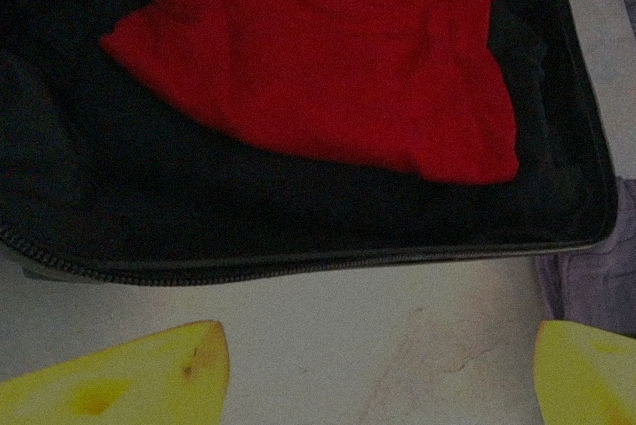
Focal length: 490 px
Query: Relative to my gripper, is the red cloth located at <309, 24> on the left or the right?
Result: Left.
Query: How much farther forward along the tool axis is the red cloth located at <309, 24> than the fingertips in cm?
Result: ~21.7 cm.
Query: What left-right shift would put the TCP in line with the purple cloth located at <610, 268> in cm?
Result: 22.1 cm to the right.
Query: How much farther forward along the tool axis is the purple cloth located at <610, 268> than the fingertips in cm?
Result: ~30.4 cm.
